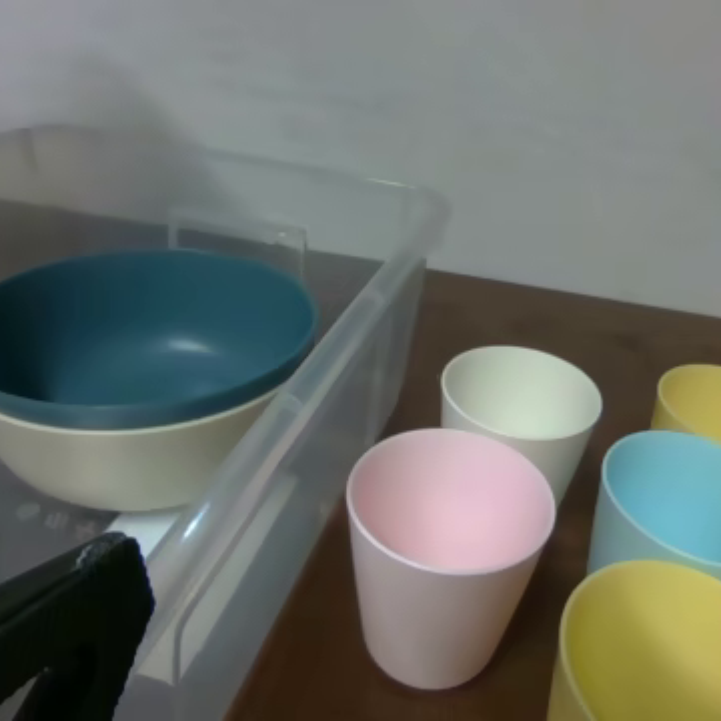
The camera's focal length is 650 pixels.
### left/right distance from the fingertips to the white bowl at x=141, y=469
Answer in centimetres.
Left: 13.2 cm

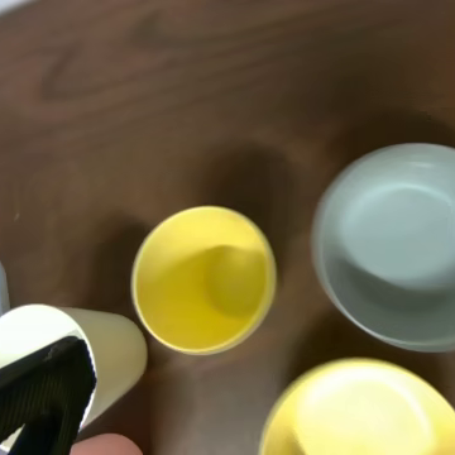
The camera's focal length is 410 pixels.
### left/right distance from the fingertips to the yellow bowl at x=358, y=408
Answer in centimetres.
Right: 5.1 cm

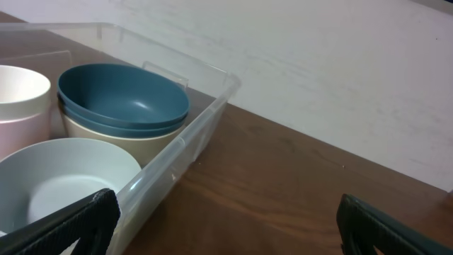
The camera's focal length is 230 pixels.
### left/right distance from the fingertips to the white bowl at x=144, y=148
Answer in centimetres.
Left: 10.0 cm

